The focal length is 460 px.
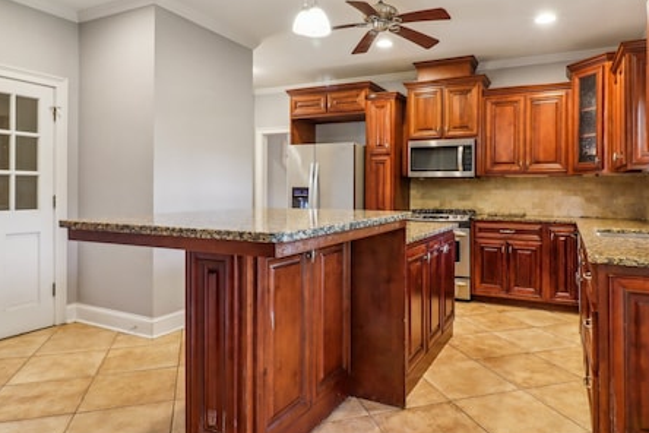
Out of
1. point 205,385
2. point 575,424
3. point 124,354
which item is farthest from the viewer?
point 124,354

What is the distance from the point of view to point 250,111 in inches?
174

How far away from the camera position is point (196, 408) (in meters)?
1.81

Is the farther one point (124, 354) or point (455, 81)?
point (455, 81)

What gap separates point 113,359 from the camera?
3.10m

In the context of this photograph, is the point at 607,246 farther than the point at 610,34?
No

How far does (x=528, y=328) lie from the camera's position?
370 centimetres

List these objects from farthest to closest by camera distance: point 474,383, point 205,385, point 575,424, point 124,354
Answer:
point 124,354 → point 474,383 → point 575,424 → point 205,385

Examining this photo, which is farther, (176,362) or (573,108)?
(573,108)

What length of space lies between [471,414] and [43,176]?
11.6ft

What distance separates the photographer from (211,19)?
3885 mm

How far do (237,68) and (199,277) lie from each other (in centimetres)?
305

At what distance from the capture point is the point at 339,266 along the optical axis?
2312 mm

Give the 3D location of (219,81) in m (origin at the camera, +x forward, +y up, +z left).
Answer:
(4.11, 1.22, 0.93)

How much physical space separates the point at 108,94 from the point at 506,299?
4.02m

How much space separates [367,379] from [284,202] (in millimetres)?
4692

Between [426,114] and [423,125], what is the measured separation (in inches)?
4.5

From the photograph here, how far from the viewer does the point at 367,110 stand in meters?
5.02

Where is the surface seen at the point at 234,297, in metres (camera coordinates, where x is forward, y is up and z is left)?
(1.66, -0.29, 0.32)

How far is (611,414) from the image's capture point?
5.76 ft

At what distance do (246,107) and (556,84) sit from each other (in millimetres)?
3020

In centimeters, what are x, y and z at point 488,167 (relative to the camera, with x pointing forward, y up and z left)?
(466, 51, -172)

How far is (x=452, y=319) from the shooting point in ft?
11.4
